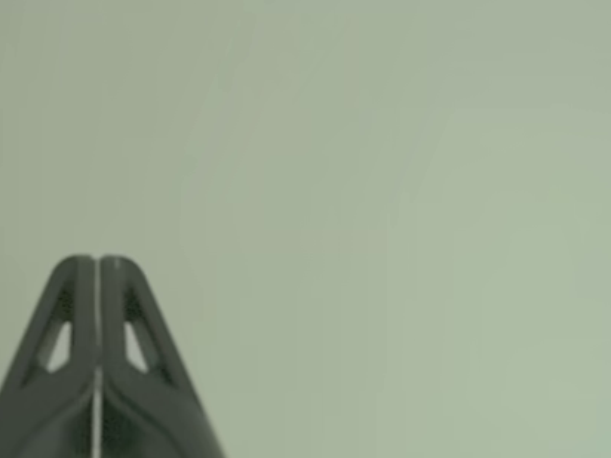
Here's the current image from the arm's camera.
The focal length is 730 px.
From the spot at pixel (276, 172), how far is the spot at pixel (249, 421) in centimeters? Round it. 33 centimeters
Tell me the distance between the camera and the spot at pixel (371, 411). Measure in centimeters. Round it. 86 centimeters
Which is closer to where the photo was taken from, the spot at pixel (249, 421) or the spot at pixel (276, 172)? the spot at pixel (276, 172)
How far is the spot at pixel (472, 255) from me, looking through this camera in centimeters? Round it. 75 centimeters
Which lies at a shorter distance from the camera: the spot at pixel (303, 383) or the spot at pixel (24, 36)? the spot at pixel (24, 36)
